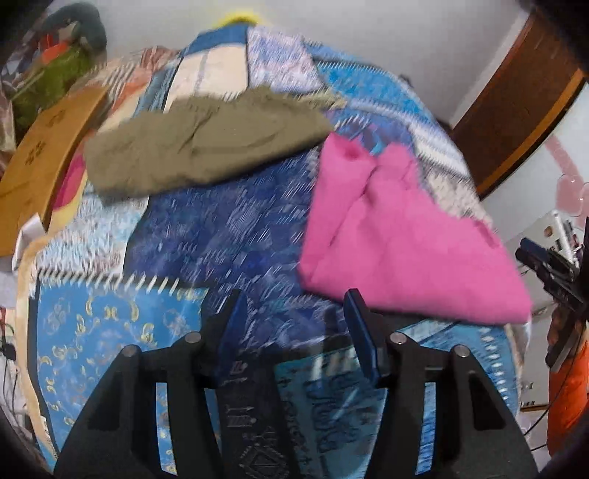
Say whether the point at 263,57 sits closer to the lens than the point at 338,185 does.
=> no
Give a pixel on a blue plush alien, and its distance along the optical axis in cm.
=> I can't find the blue plush alien in this picture.
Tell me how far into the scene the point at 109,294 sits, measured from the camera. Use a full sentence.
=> The photo places the point at 109,294 at a depth of 13.6 centimeters.
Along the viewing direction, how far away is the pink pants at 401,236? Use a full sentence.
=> The distance between the camera and the pink pants at 401,236 comes out to 16.0 centimeters.
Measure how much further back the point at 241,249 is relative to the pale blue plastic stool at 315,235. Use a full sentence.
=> I can't spot any pale blue plastic stool.
